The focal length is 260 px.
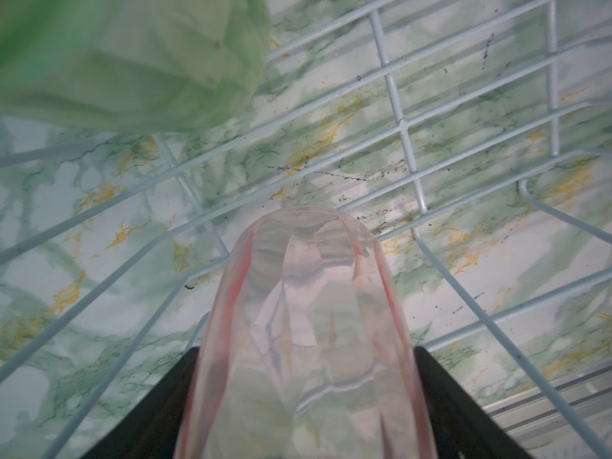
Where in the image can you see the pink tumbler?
(304,318)

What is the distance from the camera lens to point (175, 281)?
0.172 meters

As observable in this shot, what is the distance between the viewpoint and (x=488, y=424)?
66 mm

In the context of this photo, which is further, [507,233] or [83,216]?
[507,233]

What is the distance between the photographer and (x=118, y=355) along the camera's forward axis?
7.43 inches

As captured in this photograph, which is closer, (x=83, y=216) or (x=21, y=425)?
(x=83, y=216)

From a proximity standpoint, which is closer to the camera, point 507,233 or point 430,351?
point 507,233

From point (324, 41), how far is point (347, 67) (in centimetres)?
1.7

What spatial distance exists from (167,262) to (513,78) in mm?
234

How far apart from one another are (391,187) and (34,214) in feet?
0.691

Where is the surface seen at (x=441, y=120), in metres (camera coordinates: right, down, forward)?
(0.081, -0.061, 0.150)

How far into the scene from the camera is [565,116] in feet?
0.517

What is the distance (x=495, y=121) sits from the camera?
0.505ft

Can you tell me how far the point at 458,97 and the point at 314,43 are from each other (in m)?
0.089

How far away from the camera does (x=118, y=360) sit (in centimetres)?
19.0

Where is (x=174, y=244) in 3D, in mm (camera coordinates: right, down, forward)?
(-82, 8, 161)

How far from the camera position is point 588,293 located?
21.4 centimetres

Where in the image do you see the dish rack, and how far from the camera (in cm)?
[401, 121], 14.8 cm

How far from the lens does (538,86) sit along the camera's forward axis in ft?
0.487
